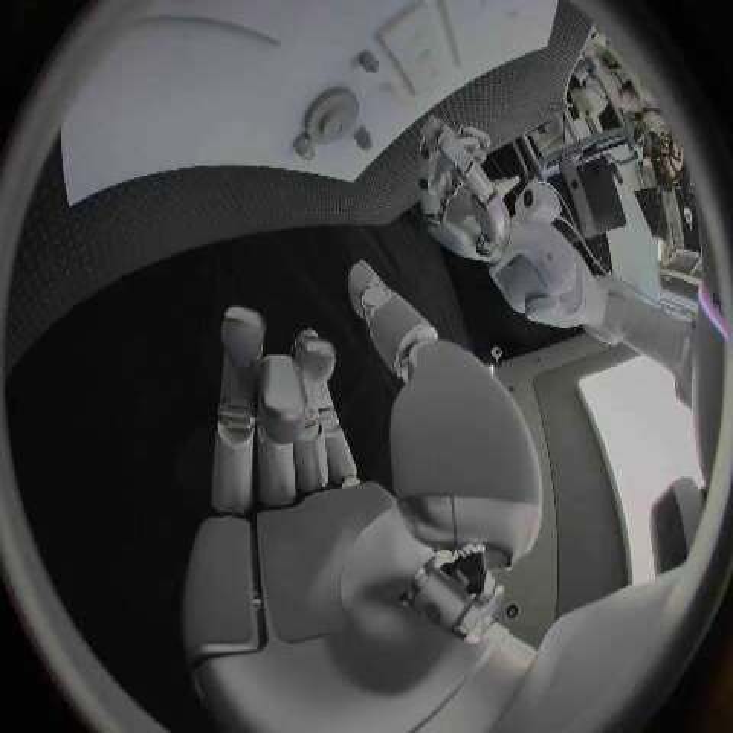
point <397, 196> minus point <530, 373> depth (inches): -64.1
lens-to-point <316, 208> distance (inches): 13.7
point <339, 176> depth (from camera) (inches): 11.2
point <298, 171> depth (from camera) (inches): 8.9
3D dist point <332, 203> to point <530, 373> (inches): 113.7
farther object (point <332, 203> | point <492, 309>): point <492, 309>
